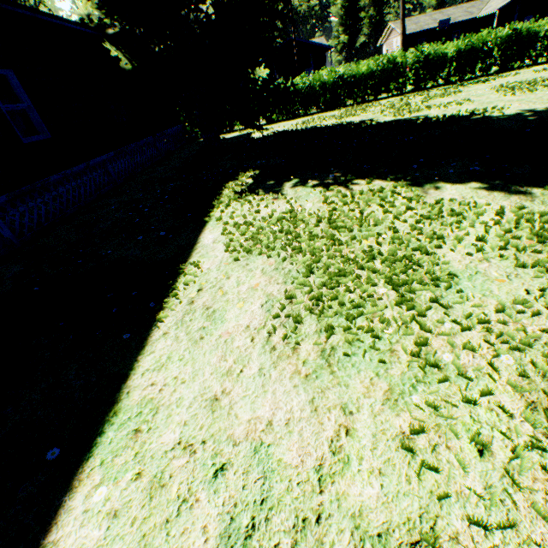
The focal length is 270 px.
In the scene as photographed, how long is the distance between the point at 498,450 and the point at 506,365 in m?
0.66

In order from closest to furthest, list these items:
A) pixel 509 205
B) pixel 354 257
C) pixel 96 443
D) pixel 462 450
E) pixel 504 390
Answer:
pixel 462 450
pixel 504 390
pixel 96 443
pixel 354 257
pixel 509 205

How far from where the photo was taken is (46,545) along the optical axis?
163 cm

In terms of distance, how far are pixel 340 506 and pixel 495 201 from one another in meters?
4.38

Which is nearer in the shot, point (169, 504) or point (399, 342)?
point (169, 504)

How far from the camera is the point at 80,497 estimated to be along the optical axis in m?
1.80

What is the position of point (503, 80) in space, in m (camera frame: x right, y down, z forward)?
(11.61, -9.83, 13.88)

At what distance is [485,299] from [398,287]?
729 mm

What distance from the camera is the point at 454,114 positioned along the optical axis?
356 inches

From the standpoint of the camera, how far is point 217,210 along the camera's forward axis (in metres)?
5.88

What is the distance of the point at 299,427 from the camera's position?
6.23 feet

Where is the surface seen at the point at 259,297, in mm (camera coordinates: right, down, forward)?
(-174, 273, 3178)

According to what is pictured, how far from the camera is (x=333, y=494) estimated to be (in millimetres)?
1562

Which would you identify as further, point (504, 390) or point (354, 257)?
point (354, 257)

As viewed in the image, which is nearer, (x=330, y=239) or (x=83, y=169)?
(x=330, y=239)

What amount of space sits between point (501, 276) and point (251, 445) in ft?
9.16

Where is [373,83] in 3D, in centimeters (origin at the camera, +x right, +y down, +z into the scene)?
(625, -1194, 1717)

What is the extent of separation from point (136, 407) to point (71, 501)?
2.12 feet

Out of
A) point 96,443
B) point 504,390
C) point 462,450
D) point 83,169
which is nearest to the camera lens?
point 462,450

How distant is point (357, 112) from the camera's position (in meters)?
14.4

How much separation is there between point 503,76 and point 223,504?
868 inches

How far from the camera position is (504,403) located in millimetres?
1773

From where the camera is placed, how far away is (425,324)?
236 cm
